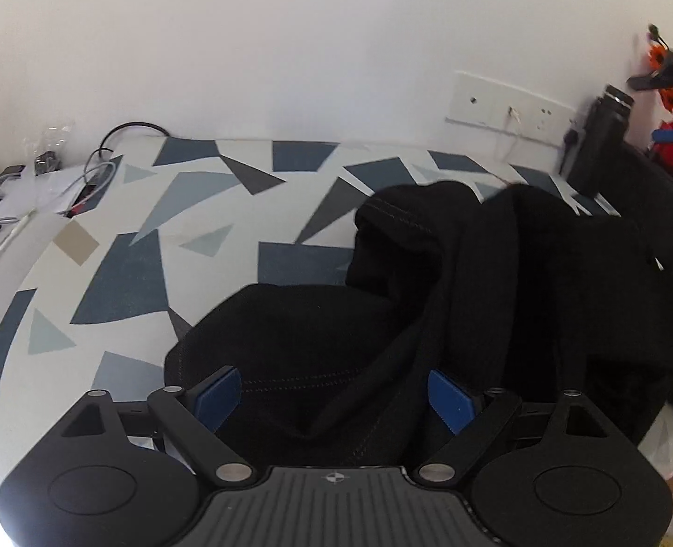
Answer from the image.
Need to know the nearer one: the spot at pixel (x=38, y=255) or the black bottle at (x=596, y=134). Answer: the spot at pixel (x=38, y=255)
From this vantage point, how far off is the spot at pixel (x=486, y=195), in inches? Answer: about 19.3 in
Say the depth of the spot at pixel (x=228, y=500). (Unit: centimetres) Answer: about 4.9 cm
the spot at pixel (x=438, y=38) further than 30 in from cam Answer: no
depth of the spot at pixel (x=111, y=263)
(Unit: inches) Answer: about 12.4 in
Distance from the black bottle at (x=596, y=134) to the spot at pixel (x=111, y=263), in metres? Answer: about 0.838 m
